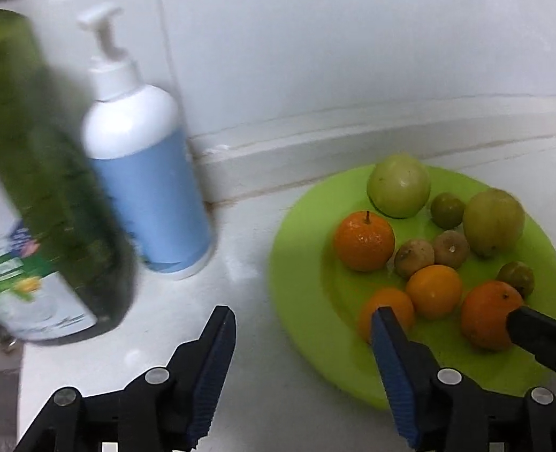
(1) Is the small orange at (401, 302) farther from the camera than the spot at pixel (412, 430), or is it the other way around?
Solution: the small orange at (401, 302)
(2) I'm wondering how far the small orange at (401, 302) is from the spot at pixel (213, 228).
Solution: 167 mm
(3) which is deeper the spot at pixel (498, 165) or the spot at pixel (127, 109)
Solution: the spot at pixel (498, 165)
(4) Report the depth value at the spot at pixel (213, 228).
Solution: 276 mm
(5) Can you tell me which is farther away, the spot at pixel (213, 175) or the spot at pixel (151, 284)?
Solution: the spot at pixel (213, 175)
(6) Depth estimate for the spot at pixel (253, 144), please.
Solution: 282 mm
